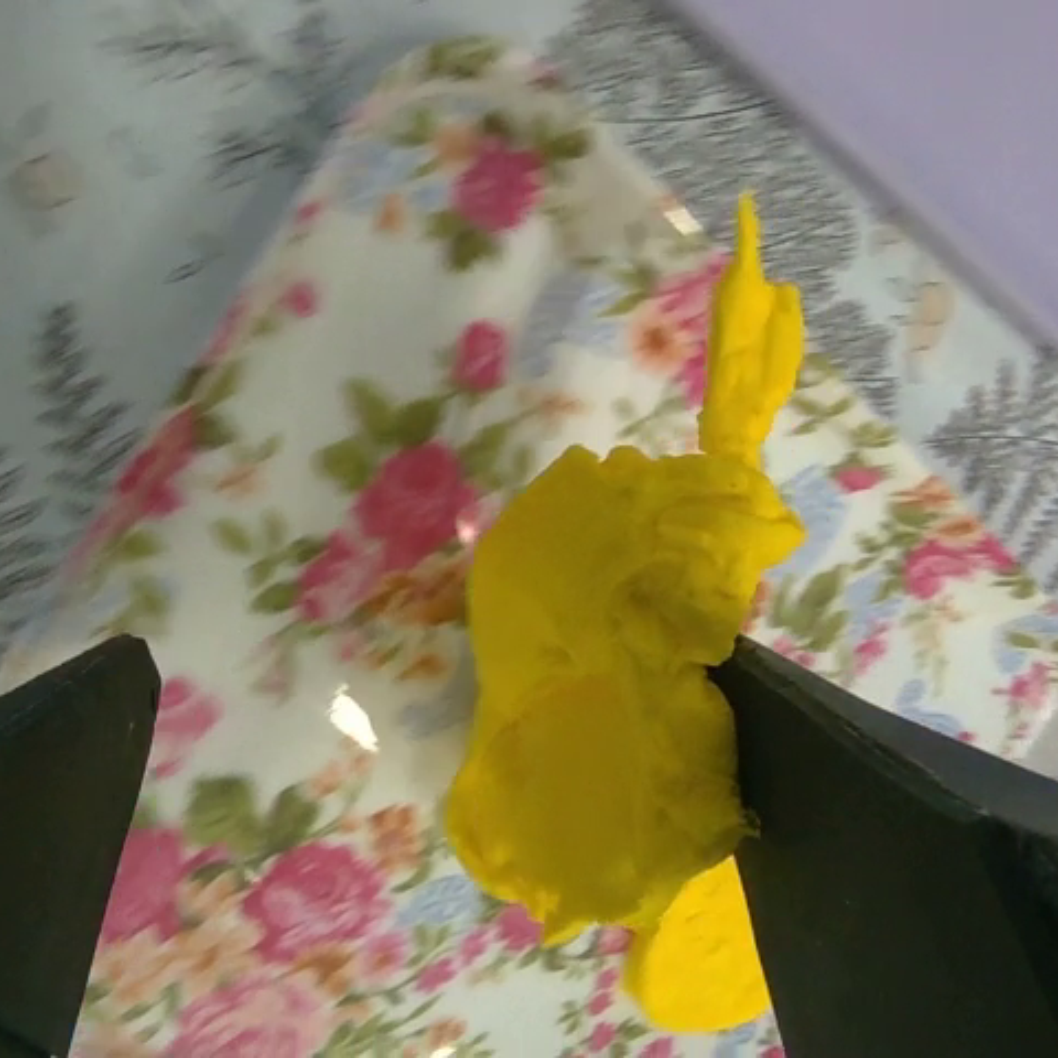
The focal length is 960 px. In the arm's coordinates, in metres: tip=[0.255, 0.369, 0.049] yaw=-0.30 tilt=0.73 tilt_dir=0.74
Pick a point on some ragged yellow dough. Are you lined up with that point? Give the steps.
Ragged yellow dough: at (594, 816)
Where the gripper would land if it went straight down: (344, 586)
Gap right in the picture ≈ 0.010 m
Gap up in the picture ≈ -0.014 m
Picture right, in the arm's axes = (cos(yaw), sin(yaw)) = (cos(-0.30), sin(-0.30)) = (0.955, -0.296)
Picture up, in the arm's axes = (-sin(yaw), cos(yaw)) = (0.296, 0.955)
Move = gap right * picture right + gap up * picture up = 0.010 * (0.955, -0.296) + (-0.014) * (0.296, 0.955) = (0.005, -0.016) m
Goal = tip + move = (0.255, 0.369) + (0.005, -0.016) = (0.260, 0.353) m
Distance to move = sqrt(0.005^2 + (-0.016)^2) = 0.017 m
Lined up (within 0.02 m)? 0.017 < 0.02, so yes
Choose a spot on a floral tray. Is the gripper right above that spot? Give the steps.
Floral tray: at (463, 331)
Where the gripper would land if it went straight down: (344, 586)
Gap right in the picture ≈ 0.025 m
Gap up in the picture ≈ 0.048 m
Picture right, in the arm's axes = (cos(yaw), sin(yaw)) = (cos(-0.30), sin(-0.30)) = (0.955, -0.296)
Picture up, in the arm's axes = (-sin(yaw), cos(yaw)) = (0.296, 0.955)
Move = gap right * picture right + gap up * picture up = 0.025 * (0.955, -0.296) + 0.048 * (0.296, 0.955) = (0.038, 0.038) m
Goal = tip + move = (0.255, 0.369) + (0.038, 0.038) = (0.293, 0.407) m
Distance to move = sqrt(0.038^2 + 0.038^2) = 0.054 m
Lined up (within 0.02 m)? 0.054 >= 0.02, so no
